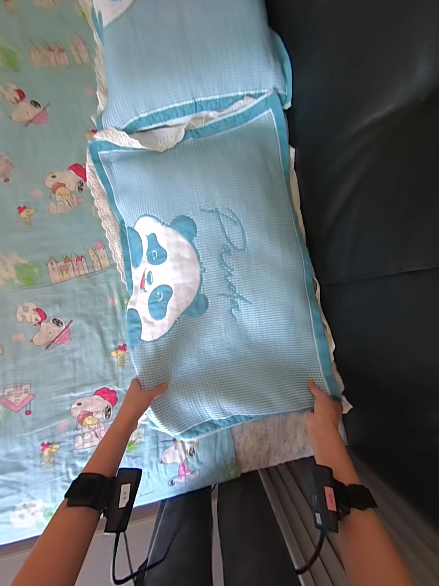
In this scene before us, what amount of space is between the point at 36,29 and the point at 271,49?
0.64m

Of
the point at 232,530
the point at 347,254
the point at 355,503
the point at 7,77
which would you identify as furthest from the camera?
the point at 7,77

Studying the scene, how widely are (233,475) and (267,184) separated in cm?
73.2

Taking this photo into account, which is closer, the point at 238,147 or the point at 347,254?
the point at 347,254

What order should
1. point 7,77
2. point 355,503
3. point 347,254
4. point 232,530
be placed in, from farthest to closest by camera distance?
point 7,77
point 232,530
point 347,254
point 355,503

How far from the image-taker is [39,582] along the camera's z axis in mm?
241

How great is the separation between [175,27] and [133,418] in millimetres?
814

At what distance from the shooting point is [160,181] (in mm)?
505

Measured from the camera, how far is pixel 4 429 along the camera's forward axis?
1.738 ft

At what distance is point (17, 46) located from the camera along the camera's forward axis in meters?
0.58

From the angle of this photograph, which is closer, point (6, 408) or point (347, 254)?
point (347, 254)

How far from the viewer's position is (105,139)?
536 mm

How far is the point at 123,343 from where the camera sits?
574mm

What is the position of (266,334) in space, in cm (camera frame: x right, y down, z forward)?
(11.3, 9.9, 52.9)

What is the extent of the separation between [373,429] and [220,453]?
0.35 meters

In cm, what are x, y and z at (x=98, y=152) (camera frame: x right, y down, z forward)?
(-30.7, -35.8, 56.3)

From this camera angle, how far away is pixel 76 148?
22.93 inches

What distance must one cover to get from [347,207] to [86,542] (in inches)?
25.68

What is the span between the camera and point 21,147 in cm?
57.9

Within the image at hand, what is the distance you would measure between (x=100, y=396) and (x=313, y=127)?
2.616ft

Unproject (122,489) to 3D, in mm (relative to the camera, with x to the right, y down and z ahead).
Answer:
(-141, 286, 322)

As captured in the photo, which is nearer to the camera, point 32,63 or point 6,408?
point 6,408

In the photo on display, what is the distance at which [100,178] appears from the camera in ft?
1.92
